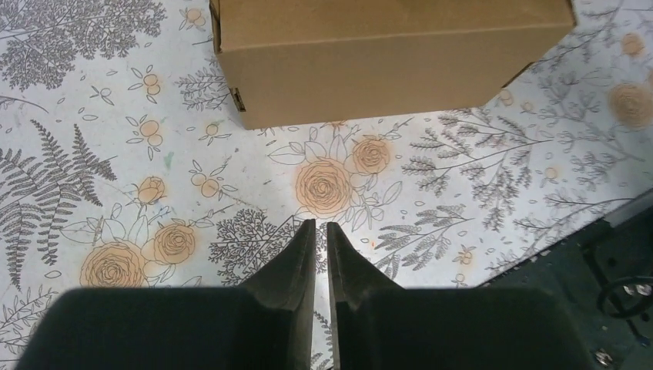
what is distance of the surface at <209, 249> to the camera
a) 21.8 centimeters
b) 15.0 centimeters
a) 21.8 centimeters
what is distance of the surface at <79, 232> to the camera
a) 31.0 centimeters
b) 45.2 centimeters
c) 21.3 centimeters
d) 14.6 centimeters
c) 21.3 centimeters
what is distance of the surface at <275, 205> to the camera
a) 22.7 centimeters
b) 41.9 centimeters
a) 22.7 centimeters
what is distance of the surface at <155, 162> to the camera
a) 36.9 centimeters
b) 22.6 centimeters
b) 22.6 centimeters
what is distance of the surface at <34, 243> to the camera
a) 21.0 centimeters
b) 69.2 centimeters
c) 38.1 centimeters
a) 21.0 centimeters
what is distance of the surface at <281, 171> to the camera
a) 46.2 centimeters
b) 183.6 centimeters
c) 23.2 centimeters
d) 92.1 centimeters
c) 23.2 centimeters
